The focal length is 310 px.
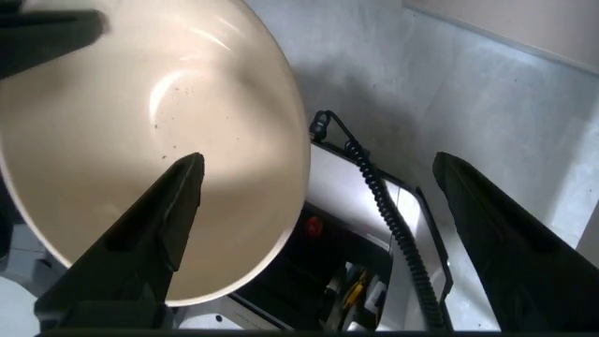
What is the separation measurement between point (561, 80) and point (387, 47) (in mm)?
307

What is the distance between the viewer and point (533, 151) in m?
0.569

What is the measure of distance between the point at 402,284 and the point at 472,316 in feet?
1.135

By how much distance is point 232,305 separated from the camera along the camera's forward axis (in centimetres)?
47.9

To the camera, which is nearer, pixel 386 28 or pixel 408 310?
pixel 408 310

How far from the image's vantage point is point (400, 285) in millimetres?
437

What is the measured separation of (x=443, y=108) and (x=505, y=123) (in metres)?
0.113

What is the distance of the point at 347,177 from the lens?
1.515 ft

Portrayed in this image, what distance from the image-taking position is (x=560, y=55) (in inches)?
17.70

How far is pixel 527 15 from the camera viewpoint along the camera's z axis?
44.9cm

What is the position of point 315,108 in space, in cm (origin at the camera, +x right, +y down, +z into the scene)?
(3.8, -14.3, 71.3)

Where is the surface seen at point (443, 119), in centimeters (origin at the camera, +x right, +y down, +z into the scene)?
(28.8, -10.2, 62.0)

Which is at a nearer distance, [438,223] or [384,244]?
[384,244]

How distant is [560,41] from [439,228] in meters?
0.382

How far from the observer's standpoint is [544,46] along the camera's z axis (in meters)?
0.451

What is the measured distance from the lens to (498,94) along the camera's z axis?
579 millimetres

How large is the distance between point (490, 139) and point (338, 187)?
0.342m

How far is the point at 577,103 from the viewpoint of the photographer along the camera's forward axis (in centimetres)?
53.4

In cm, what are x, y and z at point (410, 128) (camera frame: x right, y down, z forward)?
(23.1, -8.7, 64.4)

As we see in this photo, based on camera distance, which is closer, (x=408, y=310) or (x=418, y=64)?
(x=408, y=310)

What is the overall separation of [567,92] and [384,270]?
44.6 centimetres
